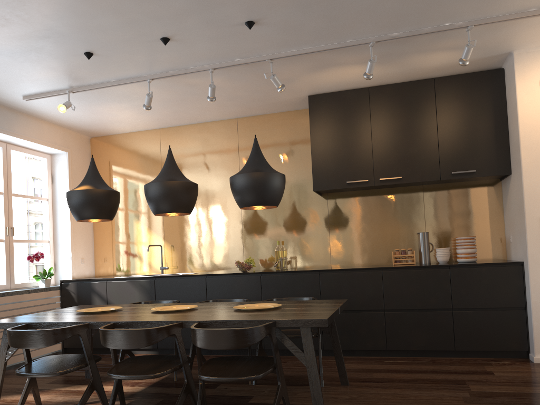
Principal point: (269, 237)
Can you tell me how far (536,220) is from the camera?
13.5 feet

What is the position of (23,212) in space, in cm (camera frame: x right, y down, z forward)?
(-1099, -110, 2078)

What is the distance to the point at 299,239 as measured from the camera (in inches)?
219

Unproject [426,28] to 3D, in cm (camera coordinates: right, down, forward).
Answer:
(124, -165, 368)

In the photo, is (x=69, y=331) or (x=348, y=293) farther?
(x=348, y=293)

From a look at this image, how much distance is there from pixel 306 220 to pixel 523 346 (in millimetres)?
2575

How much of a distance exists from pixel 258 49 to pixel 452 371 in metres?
3.18

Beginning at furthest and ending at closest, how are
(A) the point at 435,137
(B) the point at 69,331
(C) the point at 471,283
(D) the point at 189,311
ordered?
(A) the point at 435,137
(C) the point at 471,283
(D) the point at 189,311
(B) the point at 69,331

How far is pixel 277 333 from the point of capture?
284 cm

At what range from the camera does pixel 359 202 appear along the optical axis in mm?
5383

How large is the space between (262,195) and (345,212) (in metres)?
2.37

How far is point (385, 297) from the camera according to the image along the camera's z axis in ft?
15.1

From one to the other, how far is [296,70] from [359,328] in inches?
102

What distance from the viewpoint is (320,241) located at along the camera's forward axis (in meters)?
5.49

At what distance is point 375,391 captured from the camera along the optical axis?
3.50 meters

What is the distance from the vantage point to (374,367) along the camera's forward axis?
4.21m

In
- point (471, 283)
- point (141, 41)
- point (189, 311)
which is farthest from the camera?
point (471, 283)

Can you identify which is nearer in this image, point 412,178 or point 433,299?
point 433,299

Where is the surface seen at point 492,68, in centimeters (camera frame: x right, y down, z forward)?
(219, -166, 459)

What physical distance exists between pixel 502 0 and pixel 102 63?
10.5ft

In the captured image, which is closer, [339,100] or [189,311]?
[189,311]

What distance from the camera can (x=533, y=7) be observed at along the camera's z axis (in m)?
3.43

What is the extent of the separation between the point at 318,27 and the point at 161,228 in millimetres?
3400
